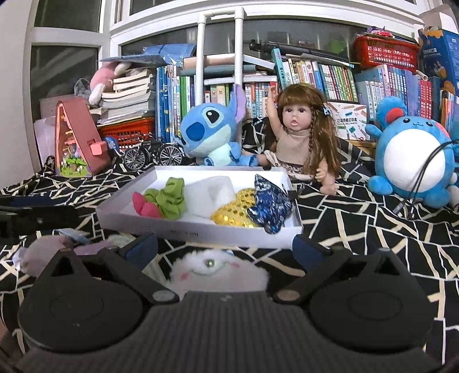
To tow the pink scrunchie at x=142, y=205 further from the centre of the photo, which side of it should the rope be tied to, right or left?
left
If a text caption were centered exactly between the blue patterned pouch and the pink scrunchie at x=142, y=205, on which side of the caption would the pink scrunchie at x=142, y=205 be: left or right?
left
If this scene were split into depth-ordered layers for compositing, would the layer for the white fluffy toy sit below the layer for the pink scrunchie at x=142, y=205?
no
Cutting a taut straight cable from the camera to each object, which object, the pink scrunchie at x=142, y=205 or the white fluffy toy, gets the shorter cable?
the white fluffy toy
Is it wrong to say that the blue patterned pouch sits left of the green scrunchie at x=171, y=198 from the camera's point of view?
yes
